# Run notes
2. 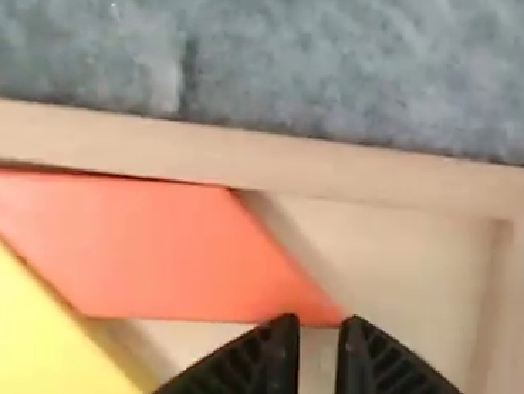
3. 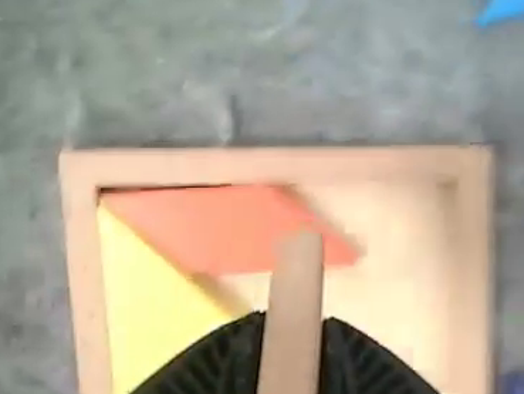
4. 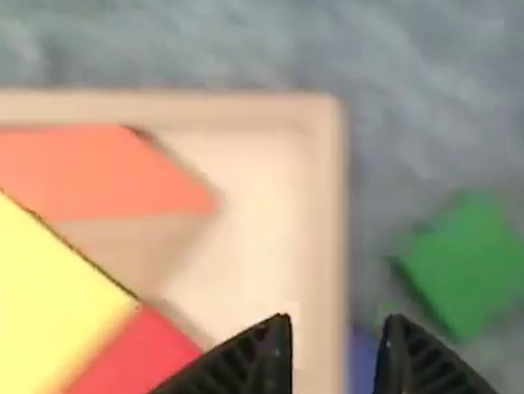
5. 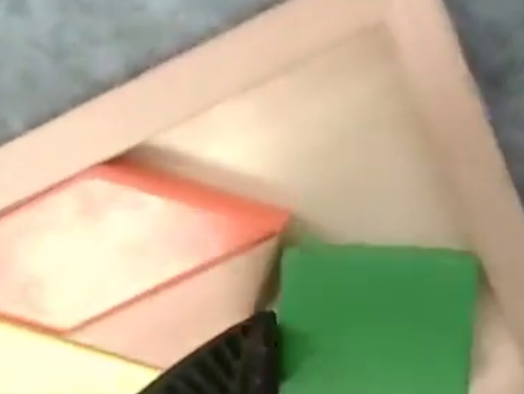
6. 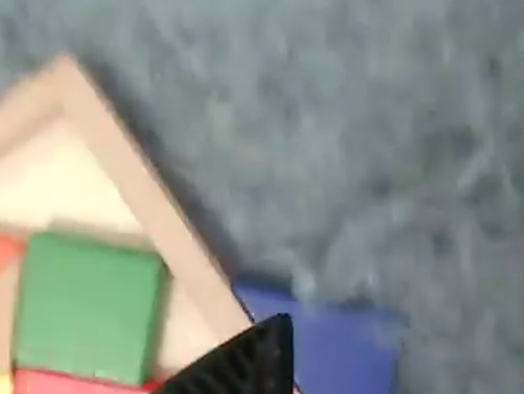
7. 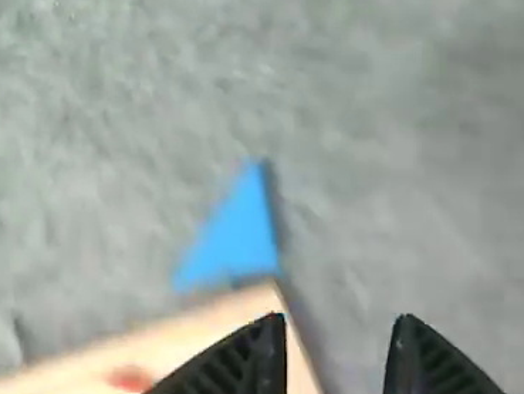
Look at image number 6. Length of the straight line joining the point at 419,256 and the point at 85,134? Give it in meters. About 0.100m apart.
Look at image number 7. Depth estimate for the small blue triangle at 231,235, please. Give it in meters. It's about 0.219m away.
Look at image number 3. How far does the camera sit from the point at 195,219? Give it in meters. Its depth is about 0.204m.
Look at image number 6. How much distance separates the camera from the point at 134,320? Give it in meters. The camera is 0.185m from the point at 134,320.
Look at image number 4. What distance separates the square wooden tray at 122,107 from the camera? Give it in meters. Around 0.201m.
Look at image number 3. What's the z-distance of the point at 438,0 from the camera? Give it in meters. The point at 438,0 sits about 0.194m away.
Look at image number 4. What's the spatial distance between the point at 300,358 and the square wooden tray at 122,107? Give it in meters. Roughly 0.096m in a straight line.
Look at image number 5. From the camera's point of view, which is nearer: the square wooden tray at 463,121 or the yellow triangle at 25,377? Pretty sure it's the square wooden tray.
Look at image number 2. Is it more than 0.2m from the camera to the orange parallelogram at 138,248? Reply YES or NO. NO
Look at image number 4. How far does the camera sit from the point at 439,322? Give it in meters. Somewhere near 0.213m.
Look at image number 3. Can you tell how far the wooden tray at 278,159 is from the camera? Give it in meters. Its depth is about 0.197m.
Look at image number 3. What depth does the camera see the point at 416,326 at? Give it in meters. 0.204m from the camera.
